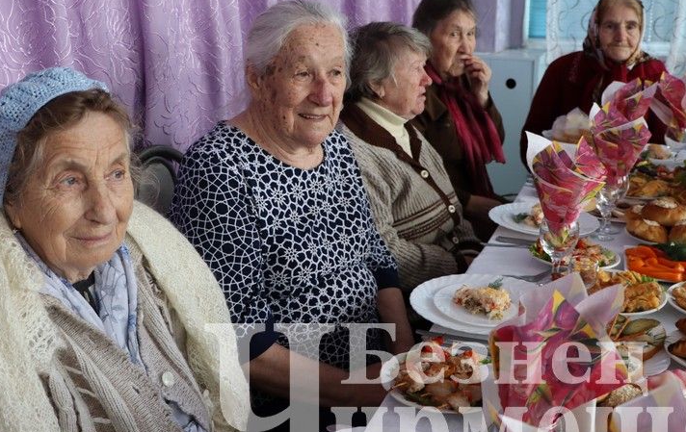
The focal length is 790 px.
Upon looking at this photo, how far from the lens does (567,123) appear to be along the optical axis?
2.93 meters

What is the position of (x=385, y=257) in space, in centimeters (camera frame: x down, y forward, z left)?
(11, 213, -12)

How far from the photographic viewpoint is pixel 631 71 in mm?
3466

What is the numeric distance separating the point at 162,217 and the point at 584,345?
0.91 metres

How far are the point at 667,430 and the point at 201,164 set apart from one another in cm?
129

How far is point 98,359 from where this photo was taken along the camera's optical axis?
126 cm

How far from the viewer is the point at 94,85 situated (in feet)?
4.18

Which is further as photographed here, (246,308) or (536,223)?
(536,223)

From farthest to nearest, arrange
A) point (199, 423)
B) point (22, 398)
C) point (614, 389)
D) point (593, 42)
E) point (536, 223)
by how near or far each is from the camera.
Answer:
point (593, 42) → point (536, 223) → point (199, 423) → point (22, 398) → point (614, 389)

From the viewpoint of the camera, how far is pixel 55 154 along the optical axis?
1219mm

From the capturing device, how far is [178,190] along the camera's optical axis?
5.78 ft

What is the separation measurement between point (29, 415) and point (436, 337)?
0.68 meters

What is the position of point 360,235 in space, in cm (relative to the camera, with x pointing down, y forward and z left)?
(5, 203, -5)

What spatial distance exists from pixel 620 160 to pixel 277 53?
91 centimetres

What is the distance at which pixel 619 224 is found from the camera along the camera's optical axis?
2.16 metres

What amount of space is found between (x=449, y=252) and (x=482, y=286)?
0.80 m

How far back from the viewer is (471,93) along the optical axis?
3123 millimetres

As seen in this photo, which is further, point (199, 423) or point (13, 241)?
point (199, 423)

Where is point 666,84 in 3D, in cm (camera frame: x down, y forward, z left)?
(-44, 265, -108)

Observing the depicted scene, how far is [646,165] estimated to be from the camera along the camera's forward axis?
8.64 ft

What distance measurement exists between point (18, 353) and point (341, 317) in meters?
0.90

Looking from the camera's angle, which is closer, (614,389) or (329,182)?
(614,389)

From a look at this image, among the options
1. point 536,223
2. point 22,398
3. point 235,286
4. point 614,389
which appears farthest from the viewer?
point 536,223
